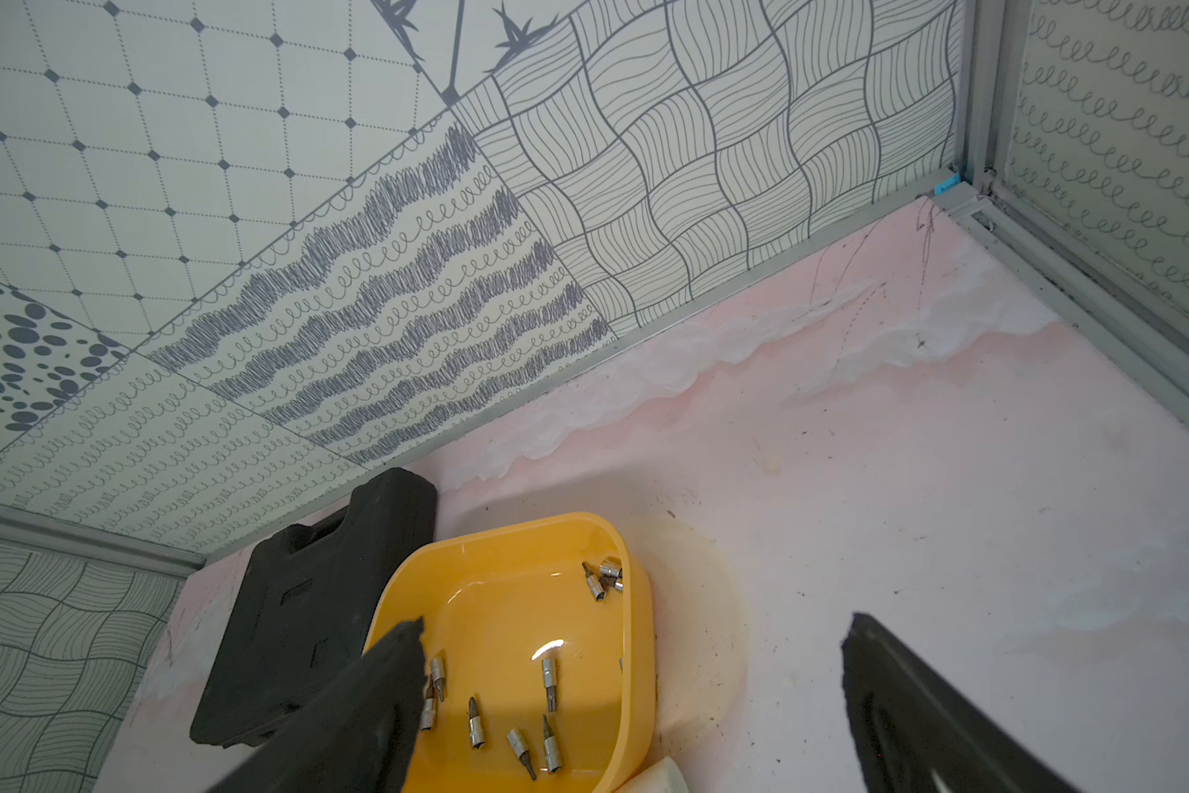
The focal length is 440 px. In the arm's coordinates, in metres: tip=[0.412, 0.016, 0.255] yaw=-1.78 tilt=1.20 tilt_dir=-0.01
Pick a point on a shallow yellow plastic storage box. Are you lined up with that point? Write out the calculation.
Shallow yellow plastic storage box: pixel (499, 593)
Spot straight below the gripper: (814, 731)
Gap right in the image ≈ -0.249 m
Gap up in the image ≈ 0.102 m
Image right, in the arm's axes = (cos(yaw), sin(yaw)) = (cos(-1.78), sin(-1.78)) = (-0.208, -0.978)
Image up, in the arm's axes = (-sin(yaw), cos(yaw)) = (0.978, -0.208)
Move = gap right · image right + gap up · image up = -0.249 · (-0.208, -0.978) + 0.102 · (0.978, -0.208) = (0.152, 0.222) m
Target = tip + move = (0.412, 0.016) + (0.152, 0.222) = (0.564, 0.238) m
Length of the move = √(0.152² + 0.222²) = 0.269 m
Lined up (within 0.02 m)? 0.269 ≥ 0.02, so no
